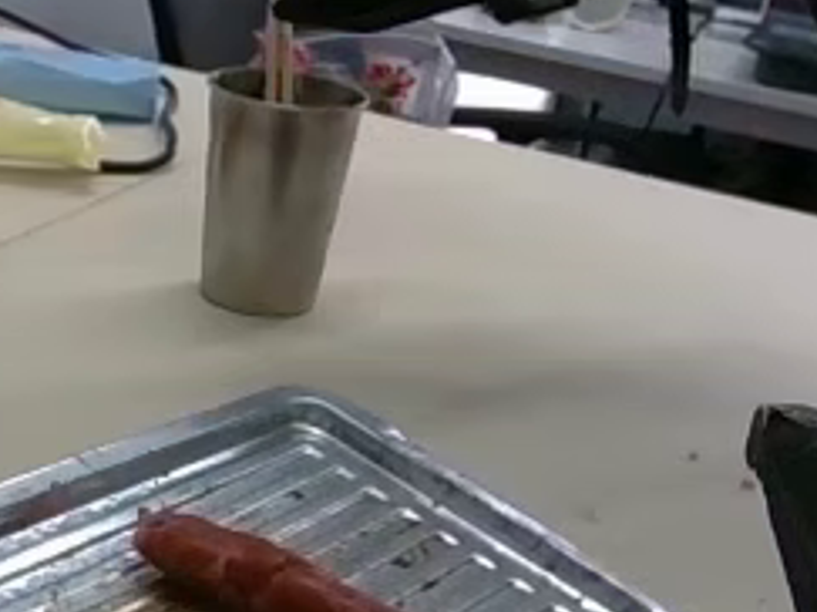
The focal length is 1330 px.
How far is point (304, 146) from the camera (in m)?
0.493
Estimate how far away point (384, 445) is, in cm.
40.5
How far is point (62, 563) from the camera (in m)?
0.335
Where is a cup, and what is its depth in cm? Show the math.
Location: (274, 163)
Opposite edges: (277, 315), (286, 103)
Span in the image = √((286 − 277)² + (315 − 103)²) = 212 px
True span ≈ 8.4 cm
Distance from the camera = focal length × true span ÷ span in the image = 1330 × 8.4 ÷ 212 = 52.7 cm
